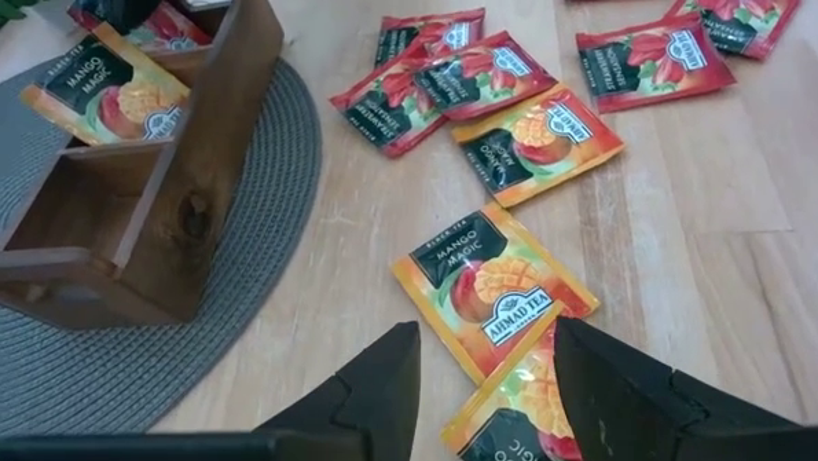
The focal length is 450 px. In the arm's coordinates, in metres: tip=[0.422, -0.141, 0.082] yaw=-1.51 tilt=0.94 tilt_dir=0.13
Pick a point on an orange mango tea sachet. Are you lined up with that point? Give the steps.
Orange mango tea sachet: pixel (483, 280)
Spot straight below the gripper: (490, 413)
Error right in the picture ≈ 0.001 m
Error up in the picture ≈ 0.060 m
Picture right, in the arm's axes = (cos(yaw), sin(yaw)) = (cos(-1.51), sin(-1.51)) = (0.061, -0.998)
Picture up, in the arm's axes = (-sin(yaw), cos(yaw)) = (0.998, 0.061)
Move = error right * picture right + error up * picture up = 0.001 * (0.061, -0.998) + 0.060 * (0.998, 0.061) = (0.060, 0.003) m
New position = tip + move = (0.422, -0.141) + (0.060, 0.003) = (0.482, -0.138) m
Distance to move = sqrt(0.060^2 + 0.003^2) = 0.060 m
Lined up (within 0.02 m)? 0.060 >= 0.02, so no
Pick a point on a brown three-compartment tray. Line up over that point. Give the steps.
Brown three-compartment tray: pixel (63, 282)
Spot straight below the gripper: (490, 413)
Error right in the picture ≈ -0.178 m
Error up in the picture ≈ 0.050 m
Picture right, in the arm's axes = (cos(yaw), sin(yaw)) = (cos(-1.51), sin(-1.51)) = (0.061, -0.998)
Picture up, in the arm's axes = (-sin(yaw), cos(yaw)) = (0.998, 0.061)
Move = error right * picture right + error up * picture up = -0.178 * (0.061, -0.998) + 0.050 * (0.998, 0.061) = (0.039, 0.181) m
New position = tip + move = (0.422, -0.141) + (0.039, 0.181) = (0.461, 0.040) m
Distance to move = sqrt(0.039^2 + 0.181^2) = 0.185 m
Lined up before the move (within 0.02 m)? 0.185 >= 0.02, so no
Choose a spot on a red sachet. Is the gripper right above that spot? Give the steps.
Red sachet: pixel (653, 62)
Spot straight below the gripper: (490, 413)
Error right in the picture ≈ 0.109 m
Error up in the picture ≈ 0.192 m
Picture right, in the arm's axes = (cos(yaw), sin(yaw)) = (cos(-1.51), sin(-1.51)) = (0.061, -0.998)
Picture up, in the arm's axes = (-sin(yaw), cos(yaw)) = (0.998, 0.061)
Move = error right * picture right + error up * picture up = 0.109 * (0.061, -0.998) + 0.192 * (0.998, 0.061) = (0.198, -0.097) m
New position = tip + move = (0.422, -0.141) + (0.198, -0.097) = (0.620, -0.238) m
Distance to move = sqrt(0.198^2 + (-0.097)^2) = 0.220 m
Lined up (within 0.02 m)? 0.220 >= 0.02, so no
